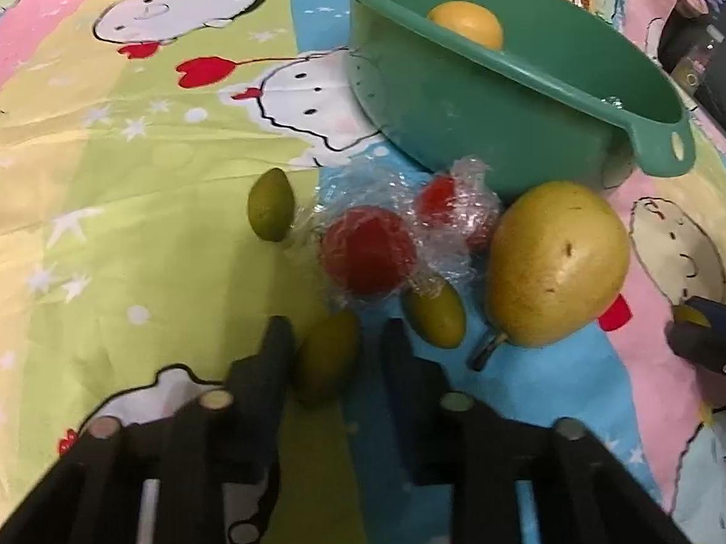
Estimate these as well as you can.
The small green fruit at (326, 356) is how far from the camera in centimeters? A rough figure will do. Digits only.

11

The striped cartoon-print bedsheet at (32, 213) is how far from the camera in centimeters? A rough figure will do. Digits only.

14

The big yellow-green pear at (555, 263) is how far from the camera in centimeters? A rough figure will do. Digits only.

10

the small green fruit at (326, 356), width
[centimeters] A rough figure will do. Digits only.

2

